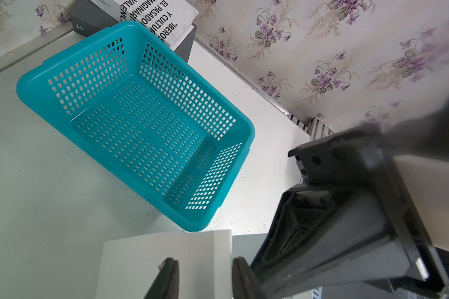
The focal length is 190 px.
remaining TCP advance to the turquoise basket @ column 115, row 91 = 39.4 centimeters
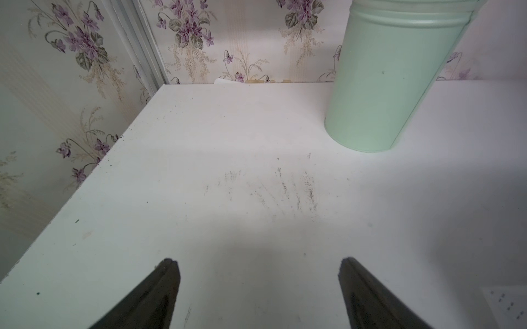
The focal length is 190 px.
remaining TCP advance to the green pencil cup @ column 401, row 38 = 12.2 centimeters
